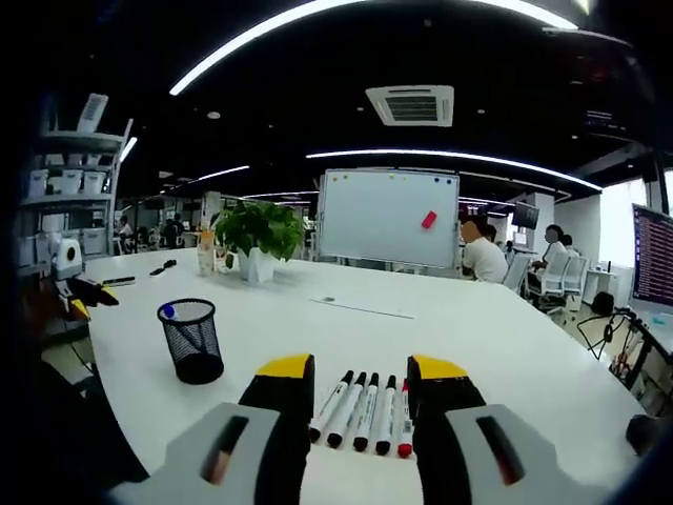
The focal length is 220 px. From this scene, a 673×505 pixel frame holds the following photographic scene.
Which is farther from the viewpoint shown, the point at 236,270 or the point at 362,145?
the point at 362,145

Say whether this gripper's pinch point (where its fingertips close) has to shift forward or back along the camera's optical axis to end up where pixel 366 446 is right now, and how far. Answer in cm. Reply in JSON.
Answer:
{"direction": "forward", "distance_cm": 3.2}

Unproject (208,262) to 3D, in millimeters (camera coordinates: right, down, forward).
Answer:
(-608, 22, 795)

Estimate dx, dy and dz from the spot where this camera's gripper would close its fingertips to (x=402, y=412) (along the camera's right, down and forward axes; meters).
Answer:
(0.046, 0.124, 0.078)

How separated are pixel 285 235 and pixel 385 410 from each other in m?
0.655

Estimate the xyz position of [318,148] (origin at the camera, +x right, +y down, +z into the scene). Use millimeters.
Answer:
(-686, -2147, 3988)

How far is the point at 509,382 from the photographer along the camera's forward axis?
240 mm

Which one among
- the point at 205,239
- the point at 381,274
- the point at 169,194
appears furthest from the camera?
the point at 169,194

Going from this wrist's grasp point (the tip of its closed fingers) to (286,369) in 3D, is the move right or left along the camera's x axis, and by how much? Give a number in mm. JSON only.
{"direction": "left", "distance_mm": 38}

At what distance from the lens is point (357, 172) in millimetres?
1404

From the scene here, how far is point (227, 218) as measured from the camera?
70.4cm

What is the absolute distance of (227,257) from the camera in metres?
0.800

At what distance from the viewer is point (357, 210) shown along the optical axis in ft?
4.701

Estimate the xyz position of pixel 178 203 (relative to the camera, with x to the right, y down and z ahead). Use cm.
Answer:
(-472.9, -145.9, 450.3)

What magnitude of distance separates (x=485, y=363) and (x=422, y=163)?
480.2cm

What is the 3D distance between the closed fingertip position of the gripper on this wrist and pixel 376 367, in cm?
22.4

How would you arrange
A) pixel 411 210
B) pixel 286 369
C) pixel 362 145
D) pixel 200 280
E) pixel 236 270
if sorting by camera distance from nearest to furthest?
pixel 286 369 → pixel 200 280 → pixel 236 270 → pixel 411 210 → pixel 362 145

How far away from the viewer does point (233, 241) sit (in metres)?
0.708

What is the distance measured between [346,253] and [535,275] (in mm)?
2532

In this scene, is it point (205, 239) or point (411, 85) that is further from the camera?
point (411, 85)

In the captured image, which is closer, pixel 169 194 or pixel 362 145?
pixel 362 145

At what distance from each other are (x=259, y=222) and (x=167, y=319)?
0.555 metres

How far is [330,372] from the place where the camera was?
0.297m

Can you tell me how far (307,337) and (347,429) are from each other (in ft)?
0.785

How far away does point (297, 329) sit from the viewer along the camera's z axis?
431 mm

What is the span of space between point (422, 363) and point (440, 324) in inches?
17.75

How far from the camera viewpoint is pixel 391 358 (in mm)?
345
